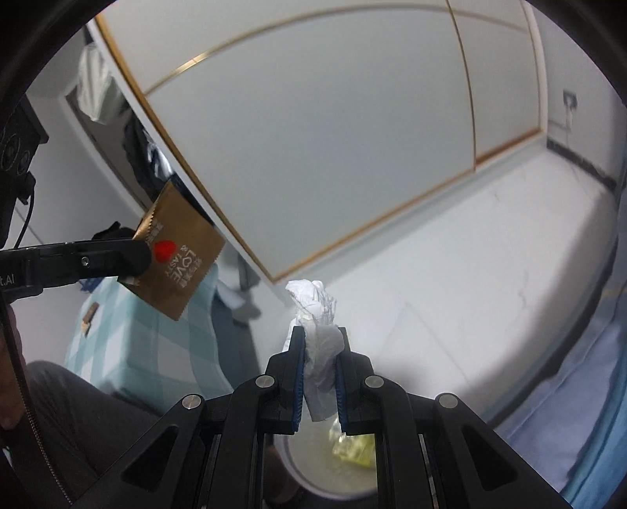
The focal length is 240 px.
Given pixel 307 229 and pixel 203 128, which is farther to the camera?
pixel 307 229

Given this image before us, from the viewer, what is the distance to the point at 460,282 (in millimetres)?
617

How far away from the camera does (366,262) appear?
30.60 inches

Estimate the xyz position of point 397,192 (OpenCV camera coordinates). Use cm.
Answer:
(22.2, -22.5, 63.7)

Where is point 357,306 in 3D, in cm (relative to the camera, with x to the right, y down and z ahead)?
(11.1, 10.0, 69.7)

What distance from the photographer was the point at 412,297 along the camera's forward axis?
651mm

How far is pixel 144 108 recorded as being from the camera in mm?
274

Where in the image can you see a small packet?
(89, 317)

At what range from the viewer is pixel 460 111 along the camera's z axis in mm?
513

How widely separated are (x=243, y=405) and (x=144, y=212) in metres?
3.037

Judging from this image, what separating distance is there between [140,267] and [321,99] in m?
0.467

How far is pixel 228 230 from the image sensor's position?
0.517 meters

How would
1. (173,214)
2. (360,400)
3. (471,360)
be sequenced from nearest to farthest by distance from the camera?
1. (360,400)
2. (173,214)
3. (471,360)

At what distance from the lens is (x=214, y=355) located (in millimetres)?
463

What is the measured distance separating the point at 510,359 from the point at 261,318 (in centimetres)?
76.1

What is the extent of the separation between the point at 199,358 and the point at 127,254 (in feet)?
1.212

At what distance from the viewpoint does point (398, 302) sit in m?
0.658

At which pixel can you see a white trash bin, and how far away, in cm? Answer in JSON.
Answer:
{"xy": [310, 466], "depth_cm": 32.4}

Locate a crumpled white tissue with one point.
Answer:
(316,309)
